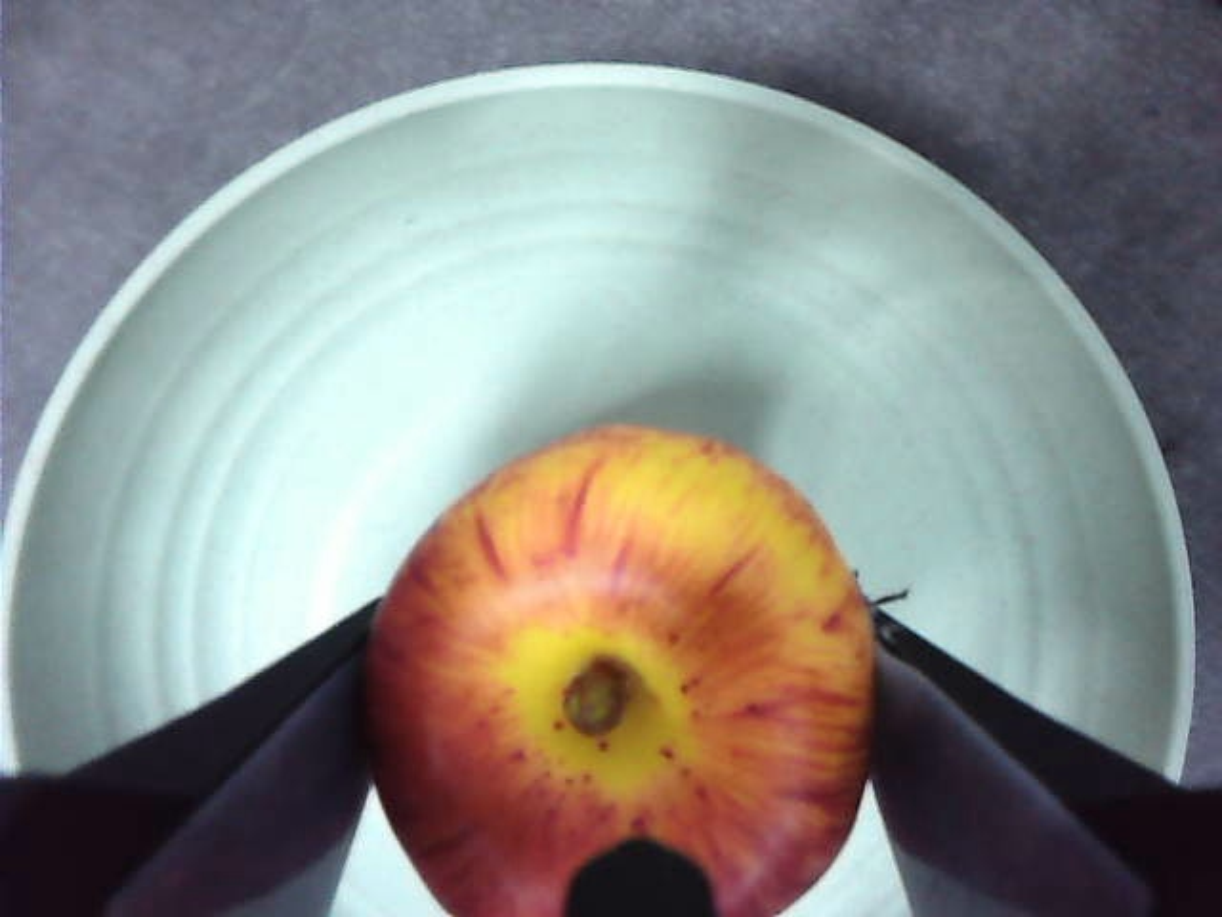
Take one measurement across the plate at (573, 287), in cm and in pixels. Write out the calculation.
True span ≈ 18.5 cm
Edges: (43, 418), (1146, 422)
Apparent span = √((1146 − 43)² + (422 − 418)²) = 1103 px
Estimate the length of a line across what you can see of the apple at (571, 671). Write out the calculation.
True span ≈ 6.3 cm
Edges: (367, 671), (871, 671)
Apparent span = 871 − 367 = 504 px
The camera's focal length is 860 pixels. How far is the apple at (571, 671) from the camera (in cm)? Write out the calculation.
Depth = focal length × true span ÷ apparent span = 860 × 6.3 ÷ 504 = 10.8 cm
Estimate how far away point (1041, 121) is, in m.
0.165
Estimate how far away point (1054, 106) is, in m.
0.165
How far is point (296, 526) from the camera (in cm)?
16.1
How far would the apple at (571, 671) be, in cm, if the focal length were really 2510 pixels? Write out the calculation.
Depth = focal length × true span ÷ apparent span = 2510 × 6.3 ÷ 504 = 31.4 cm
